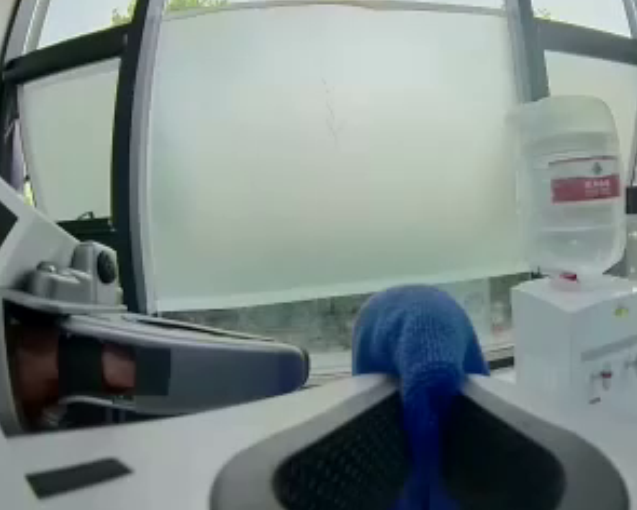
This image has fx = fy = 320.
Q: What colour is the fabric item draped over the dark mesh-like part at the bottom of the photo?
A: Blue
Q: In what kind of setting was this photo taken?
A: It was taken indoors, in front of large windows with pale coverings.
Q: distance from camera to the dispenser at pixel (592,342)?
A: 0.53 meters
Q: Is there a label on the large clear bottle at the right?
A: Yes, the large clear bottle has a label on it.
Q: Kindly provide the distance between the cloth at pixel (411,329) and pixel (299,24).
A: 1.53 meters
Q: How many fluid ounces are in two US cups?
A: 16 fluid ounces
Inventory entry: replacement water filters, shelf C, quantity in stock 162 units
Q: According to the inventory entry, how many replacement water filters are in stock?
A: There are 162 units of replacement water filters in stock.
